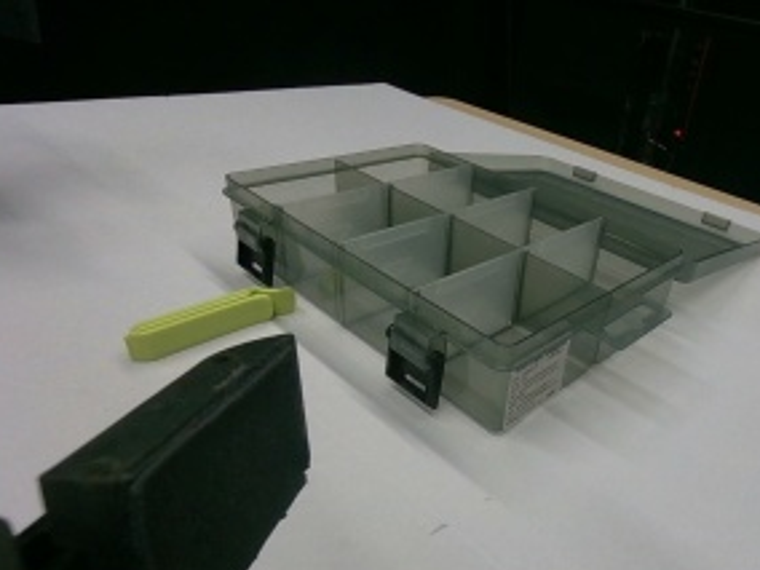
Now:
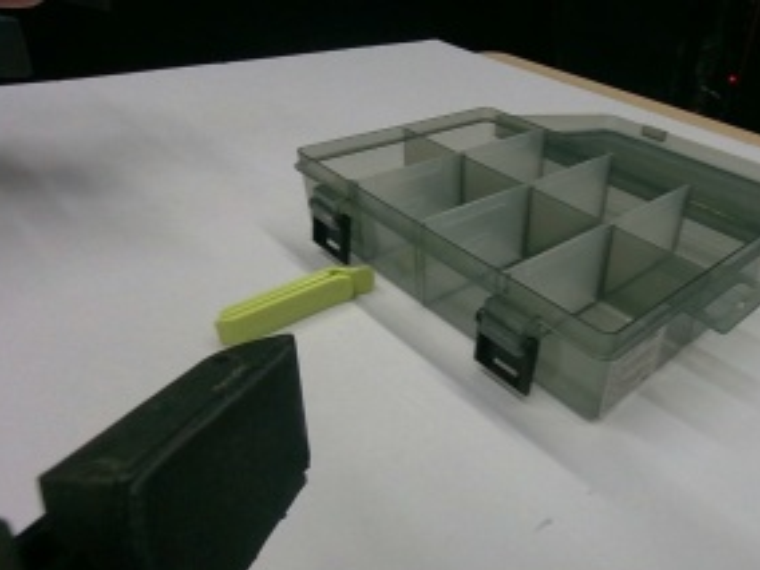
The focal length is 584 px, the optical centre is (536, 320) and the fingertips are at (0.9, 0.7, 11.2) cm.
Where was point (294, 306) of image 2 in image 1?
[211, 324]
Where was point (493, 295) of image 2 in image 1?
[403, 312]
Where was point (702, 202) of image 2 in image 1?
[617, 234]
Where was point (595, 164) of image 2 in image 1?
[518, 197]
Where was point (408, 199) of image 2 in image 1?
[333, 225]
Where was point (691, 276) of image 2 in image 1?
[593, 297]
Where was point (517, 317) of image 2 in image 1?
[424, 331]
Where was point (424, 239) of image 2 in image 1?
[341, 260]
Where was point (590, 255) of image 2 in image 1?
[503, 279]
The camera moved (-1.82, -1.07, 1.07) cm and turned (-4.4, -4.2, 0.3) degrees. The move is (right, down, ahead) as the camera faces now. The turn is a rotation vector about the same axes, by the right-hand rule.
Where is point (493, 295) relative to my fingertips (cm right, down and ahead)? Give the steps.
Match in image 1: (403, 312)
Lens distortion: small
Without the rotation = (403, 312) rotated by (4.4, 4.2, -0.3) degrees = (447, 268)
Parallax in x = 447 - 493 = -46 px
Pixels from centre = 447 - 536 = -89 px
Depth = (focal length × move right - pixels from centre × move ahead) / parallax = (584 × (-1.82) - (-89) × 1.07) / (-46) = (-1062.88 - (-95.23)) / (-46) = -967.65 / (-46) = 21.0 cm
Right of the camera = (x - centre x) × depth / focal length = (493 - 536) × 21.0 / 584 = -1.5 cm
Down from the camera = (y - centre y) × depth / focal length = (295 - 320) × 21.0 / 584 = -0.9 cm
From the fingertips = (right, down, depth) - fingertips = (-1.5, -0.9, 21.0) - (0.9, 0.7, 11.2) = (-2.4, -1.6, 9.8) cm
If I closed now, would that point be between the fingertips? no
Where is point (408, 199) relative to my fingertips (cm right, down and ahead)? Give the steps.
Match in image 1: (333, 225)
Lens distortion: small
Without the rotation = (333, 225) rotated by (4.4, 4.2, -0.3) degrees = (377, 182)
Parallax in x = 377 - 408 = -31 px
Pixels from centre = 377 - 536 = -159 px
Depth = (focal length × move right - pixels from centre × move ahead) / parallax = (584 × (-1.82) - (-159) × 1.07) / (-31) = (-1062.88 - (-170.13)) / (-31) = -892.75 / (-31) = 28.8 cm
Right of the camera = (x - centre x) × depth / focal length = (408 - 536) × 28.8 / 584 = -6.3 cm
Down from the camera = (y - centre y) × depth / focal length = (199 - 320) × 28.8 / 584 = -6.0 cm
From the fingertips = (right, down, depth) - fingertips = (-6.3, -6.0, 28.8) - (0.9, 0.7, 11.2) = (-7.2, -6.7, 17.6) cm
If I closed now, would that point be between the fingertips? no
